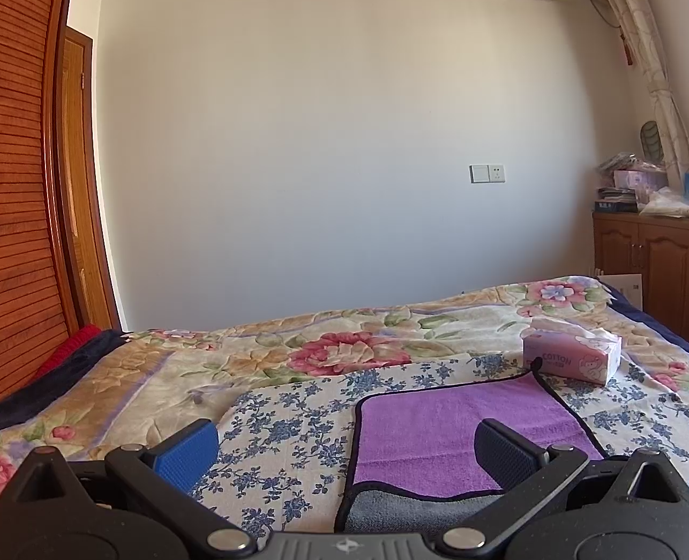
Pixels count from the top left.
Compare the depth of point column 475, row 212 and point column 533, row 412. Which is farther?
=> Point column 475, row 212
What's the camera's distance to point column 637, row 195?
=> Approx. 4.7 ft
More than 3.5 ft between the camera and point column 215, row 194?
=> Yes
Order point column 180, row 351 and point column 155, row 254 by distance to the camera: which is closest?
=> Point column 180, row 351
How far is point column 382, row 82 from where the picture was taken?
=> Approx. 5.6 ft
Tell me how far it is between point column 382, row 82 and point column 155, row 254.
=> Approx. 4.5 ft
